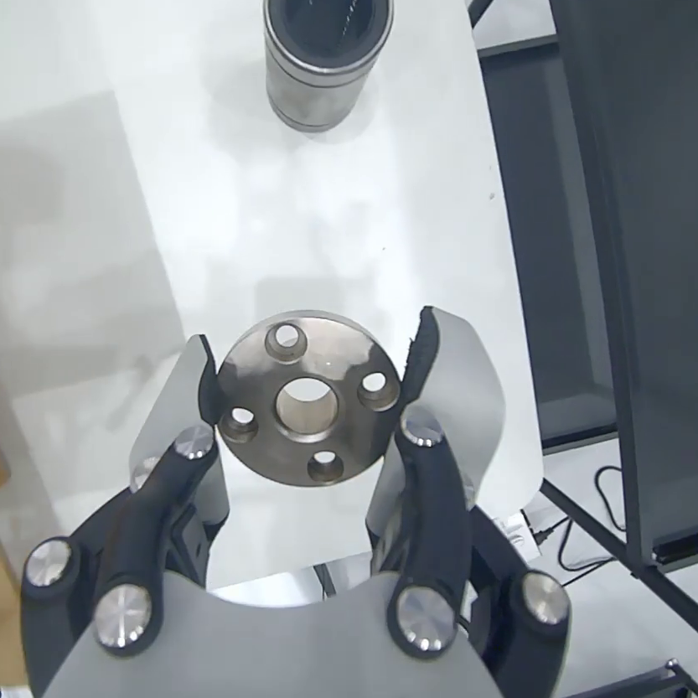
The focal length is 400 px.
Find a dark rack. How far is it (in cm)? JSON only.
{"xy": [675, 209], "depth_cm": 41.8}
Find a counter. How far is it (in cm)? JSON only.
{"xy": [273, 233], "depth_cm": 23.4}
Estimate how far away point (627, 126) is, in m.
0.406
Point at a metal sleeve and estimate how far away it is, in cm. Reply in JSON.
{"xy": [317, 74], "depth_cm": 15.7}
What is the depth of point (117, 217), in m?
0.230
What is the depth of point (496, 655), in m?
0.063
